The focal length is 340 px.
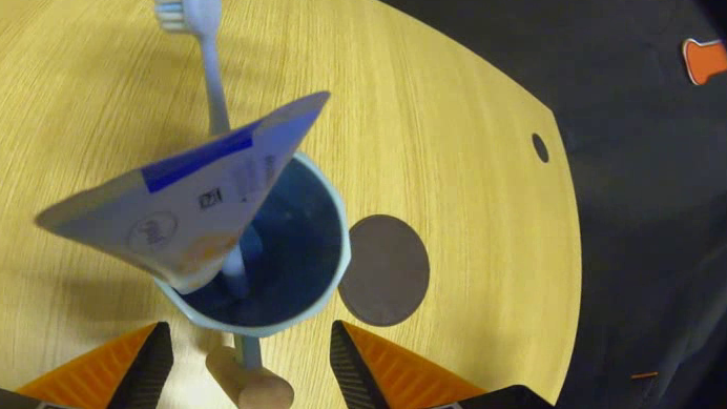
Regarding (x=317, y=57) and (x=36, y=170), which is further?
(x=317, y=57)

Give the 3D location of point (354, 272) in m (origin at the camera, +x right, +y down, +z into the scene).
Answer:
(-0.005, 0.061, 0.265)

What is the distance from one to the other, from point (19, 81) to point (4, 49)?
0.058 metres

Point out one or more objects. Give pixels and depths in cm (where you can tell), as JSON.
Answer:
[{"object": "cup", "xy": [285, 263]}, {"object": "toothbrush", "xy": [203, 42]}, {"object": "toothpaste", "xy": [187, 199]}, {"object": "dark round coaster", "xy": [387, 270], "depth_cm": 28.3}]

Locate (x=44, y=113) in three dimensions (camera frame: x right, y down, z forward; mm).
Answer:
(-227, -82, 155)

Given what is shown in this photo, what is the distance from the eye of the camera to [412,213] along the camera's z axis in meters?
0.315

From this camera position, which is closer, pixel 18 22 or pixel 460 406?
pixel 460 406

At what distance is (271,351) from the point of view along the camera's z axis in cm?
21.3

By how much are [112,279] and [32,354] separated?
0.302 ft

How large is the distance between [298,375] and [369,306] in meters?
0.084

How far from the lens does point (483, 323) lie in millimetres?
345

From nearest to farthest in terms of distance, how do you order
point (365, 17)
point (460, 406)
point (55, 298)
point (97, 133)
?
point (460, 406) < point (55, 298) < point (97, 133) < point (365, 17)

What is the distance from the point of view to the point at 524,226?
43.4cm

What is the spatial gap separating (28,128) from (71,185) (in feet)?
0.226

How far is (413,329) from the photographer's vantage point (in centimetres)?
28.7

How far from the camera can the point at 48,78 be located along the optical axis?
0.160m

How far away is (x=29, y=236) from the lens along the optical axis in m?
0.136

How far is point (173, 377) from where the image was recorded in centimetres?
17.1
